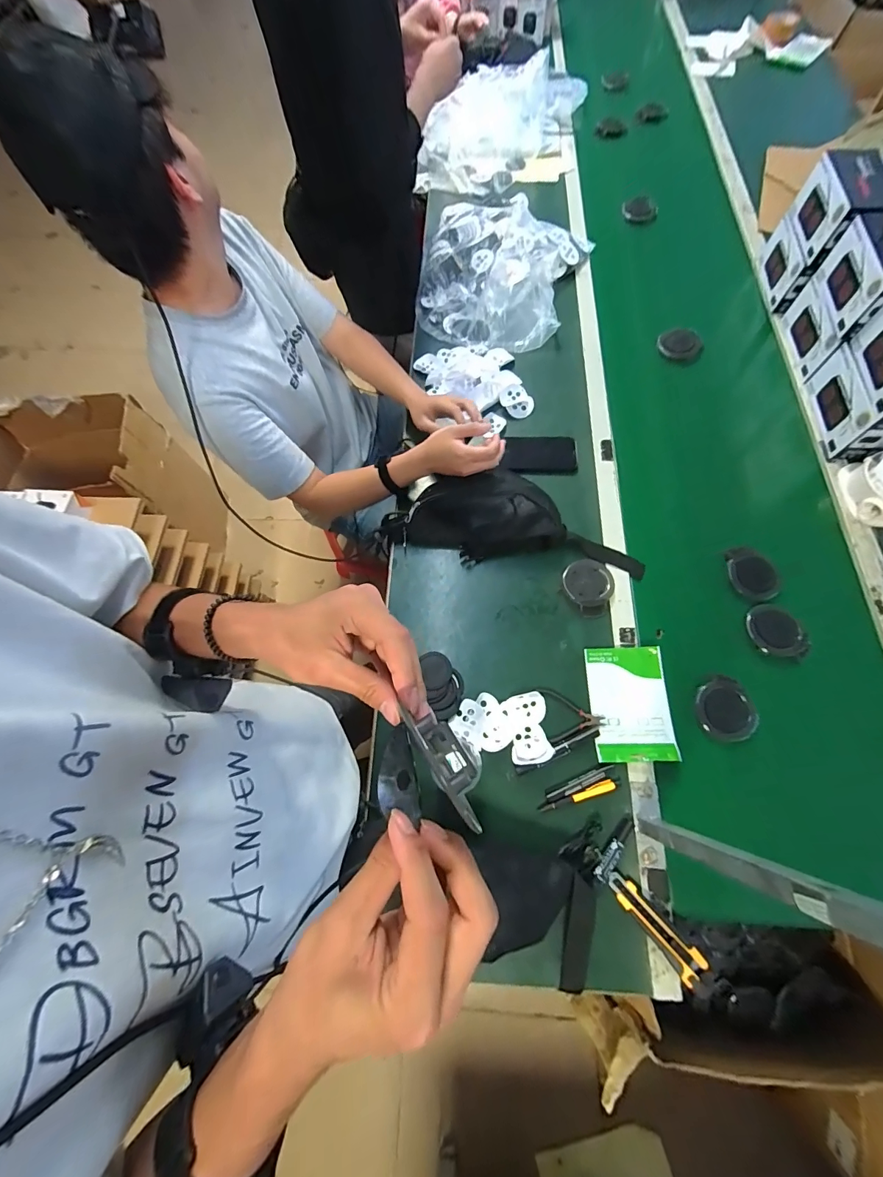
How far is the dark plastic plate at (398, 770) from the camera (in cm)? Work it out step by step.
Edge pixels: (404, 726), (412, 823)
Real size across the line of sight ≈ 5.6 cm
Apparent size = √((412 − 404)² + (823 − 726)²) = 97 px
Focal length ≈ 410 px
Depth = focal length × real size / apparent size = 410 × 5.6 / 97 = 23.7 cm
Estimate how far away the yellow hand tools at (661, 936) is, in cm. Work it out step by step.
Edge pixels: (615, 871), (700, 980)
Real size across the line of sight ≈ 18.5 cm
Apparent size = √((700 − 615)² + (980 − 871)²) = 138 px
Depth = focal length × real size / apparent size = 410 × 18.5 / 138 = 55.0 cm
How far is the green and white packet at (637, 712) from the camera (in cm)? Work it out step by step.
Edge pixels: (630, 647), (630, 763)
Real size across the line of sight ≈ 18.3 cm
Apparent size = 763 − 647 = 116 px
Depth = focal length × real size / apparent size = 410 × 18.3 / 116 = 64.7 cm
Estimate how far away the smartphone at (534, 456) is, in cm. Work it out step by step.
Edge pixels: (502, 456), (577, 456)
Real size across the line of sight ≈ 15.1 cm
Apparent size = 577 − 502 = 75 px
Depth = focal length × real size / apparent size = 410 × 15.1 / 75 = 82.5 cm
